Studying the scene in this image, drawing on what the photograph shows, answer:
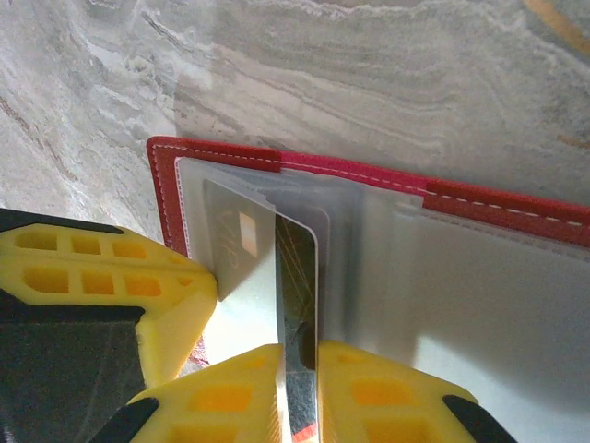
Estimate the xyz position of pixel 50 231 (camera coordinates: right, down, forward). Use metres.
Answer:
(-0.075, 0.003, 0.109)

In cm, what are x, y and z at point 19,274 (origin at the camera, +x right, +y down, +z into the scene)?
(-6.8, 1.3, 8.8)

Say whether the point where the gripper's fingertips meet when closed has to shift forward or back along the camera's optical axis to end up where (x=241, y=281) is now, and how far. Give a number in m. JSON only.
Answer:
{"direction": "forward", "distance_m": 0.029}

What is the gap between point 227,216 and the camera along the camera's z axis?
0.378 feet

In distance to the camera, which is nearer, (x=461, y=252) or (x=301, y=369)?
(x=461, y=252)

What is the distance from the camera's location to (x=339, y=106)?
0.088 metres

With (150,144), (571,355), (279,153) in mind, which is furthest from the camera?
(150,144)

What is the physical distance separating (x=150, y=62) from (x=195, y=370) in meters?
0.145

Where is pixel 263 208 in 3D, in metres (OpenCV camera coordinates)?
(-0.009, -0.004, 0.101)

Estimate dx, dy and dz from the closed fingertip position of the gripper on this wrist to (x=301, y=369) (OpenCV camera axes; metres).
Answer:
(0.001, 0.010, 0.017)

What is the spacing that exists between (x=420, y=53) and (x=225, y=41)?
5.7cm

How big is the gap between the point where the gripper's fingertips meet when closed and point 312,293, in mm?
17

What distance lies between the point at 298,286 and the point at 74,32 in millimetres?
144

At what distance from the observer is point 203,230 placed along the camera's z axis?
12.7 cm

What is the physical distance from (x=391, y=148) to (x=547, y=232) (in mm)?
36

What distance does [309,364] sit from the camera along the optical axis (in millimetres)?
107

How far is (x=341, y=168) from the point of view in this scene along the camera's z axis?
92 mm

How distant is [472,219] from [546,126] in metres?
0.022

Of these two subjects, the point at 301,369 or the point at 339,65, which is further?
the point at 301,369

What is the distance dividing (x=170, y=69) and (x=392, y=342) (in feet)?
0.365

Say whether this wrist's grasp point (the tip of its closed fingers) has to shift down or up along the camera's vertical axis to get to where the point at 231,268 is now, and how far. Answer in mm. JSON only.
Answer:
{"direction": "up", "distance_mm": 20}

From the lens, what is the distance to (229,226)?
116mm

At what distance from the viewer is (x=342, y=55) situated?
0.083 m

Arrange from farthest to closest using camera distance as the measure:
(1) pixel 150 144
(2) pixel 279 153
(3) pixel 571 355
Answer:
(1) pixel 150 144 → (2) pixel 279 153 → (3) pixel 571 355

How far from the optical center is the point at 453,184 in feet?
0.252

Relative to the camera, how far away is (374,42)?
7.8cm

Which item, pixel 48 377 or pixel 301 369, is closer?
pixel 48 377
